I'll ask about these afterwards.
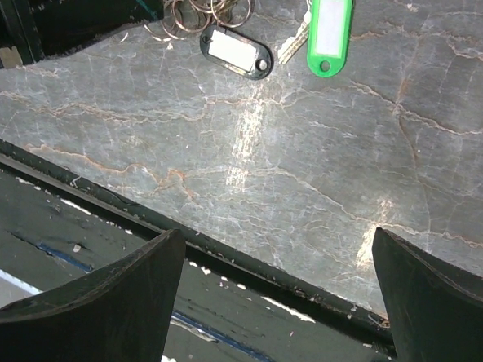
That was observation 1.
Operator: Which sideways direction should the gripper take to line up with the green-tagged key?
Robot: right
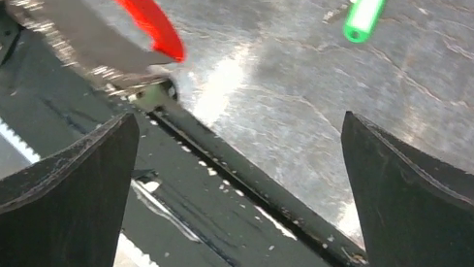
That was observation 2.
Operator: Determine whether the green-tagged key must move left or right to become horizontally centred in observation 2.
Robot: left
